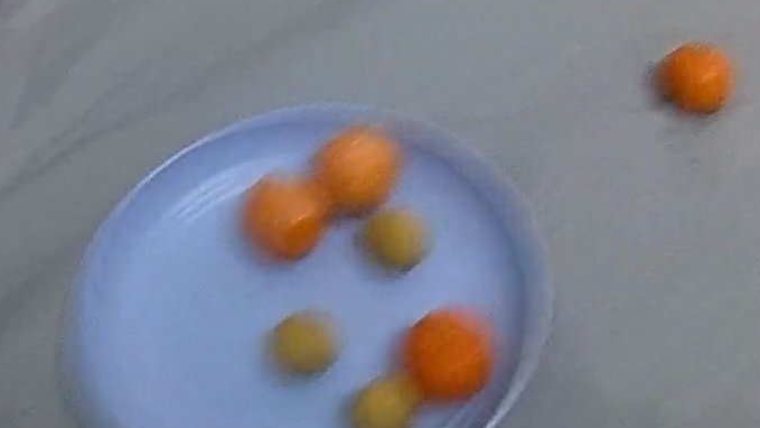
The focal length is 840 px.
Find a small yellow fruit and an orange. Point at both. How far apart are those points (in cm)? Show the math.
Small yellow fruit: at (394, 236), depth ~ 35.9 cm
Orange: at (450, 347), depth ~ 32.2 cm
Gap in the image plane ~ 5.1 cm
Depth gap = 35.9 - 32.2 = 3.7 cm
Distance = sqrt(gap in the image plane**2 + depth gap**2) = sqrt(5.1**2 + 3.7**2) = 6.3 cm
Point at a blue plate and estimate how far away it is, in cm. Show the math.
Location: (183, 398)
Opposite edges: (71, 374), (543, 256)
Span in pixels = sqrt((543 - 71)**2 + (374 - 256)**2) = 487 px
Physical span ~ 20.5 cm
Depth = focal length * physical span / span in pixels = 840 * 20.5 / 487 = 35.4 cm
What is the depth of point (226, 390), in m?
0.351
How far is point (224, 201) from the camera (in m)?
0.393
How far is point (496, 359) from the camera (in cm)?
32.8
